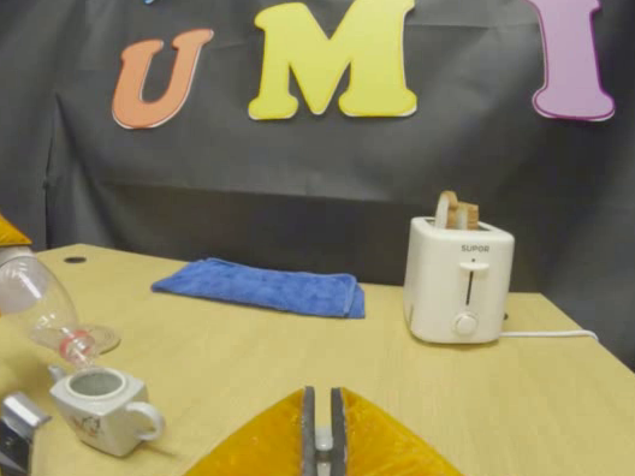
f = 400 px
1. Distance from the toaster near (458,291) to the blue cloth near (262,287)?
33.1 cm.
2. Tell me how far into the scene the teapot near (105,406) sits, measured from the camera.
20.2 cm.
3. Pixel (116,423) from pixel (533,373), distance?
41.7 cm.
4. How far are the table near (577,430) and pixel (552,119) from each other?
52.8 cm.
